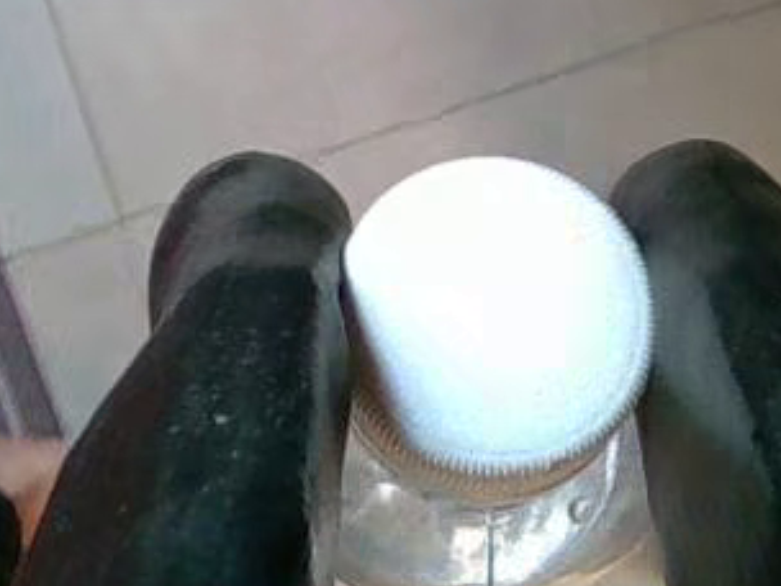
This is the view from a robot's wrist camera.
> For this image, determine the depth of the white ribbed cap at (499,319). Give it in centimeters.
Looks like 8.1 centimeters.
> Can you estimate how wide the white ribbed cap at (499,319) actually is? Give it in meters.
0.022 meters, roughly.
